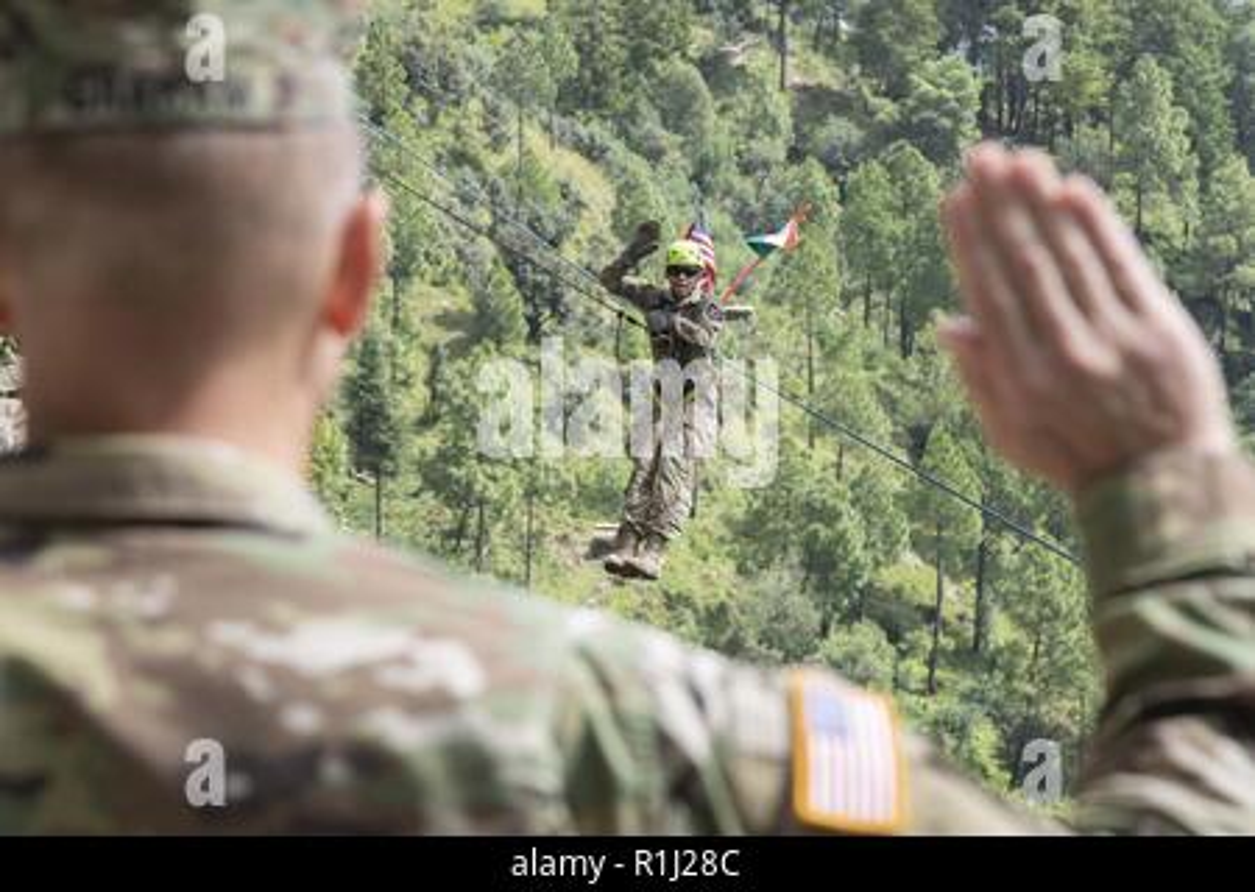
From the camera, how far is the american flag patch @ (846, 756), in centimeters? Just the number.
202.1
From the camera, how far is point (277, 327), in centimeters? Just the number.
202.6
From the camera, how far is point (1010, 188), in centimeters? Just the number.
205.8
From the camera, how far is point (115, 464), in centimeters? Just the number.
201.9
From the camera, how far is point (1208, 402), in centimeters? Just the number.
205.3
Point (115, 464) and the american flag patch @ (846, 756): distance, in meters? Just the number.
0.410
